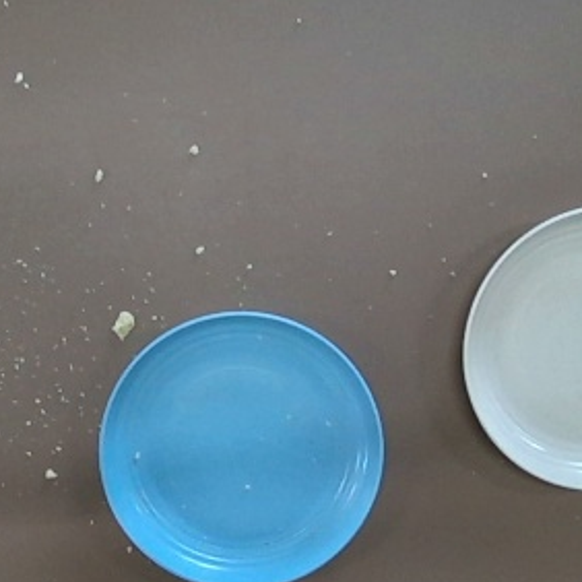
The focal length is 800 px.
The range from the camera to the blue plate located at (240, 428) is 57.1 cm.
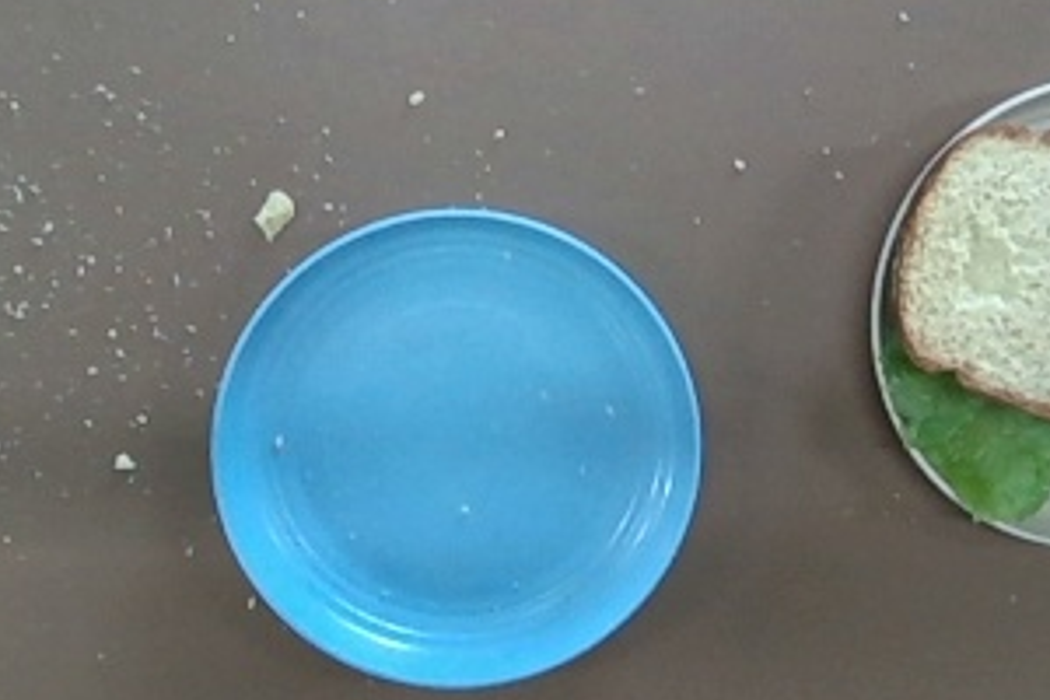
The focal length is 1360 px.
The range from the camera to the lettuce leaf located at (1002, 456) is 54.5 cm.
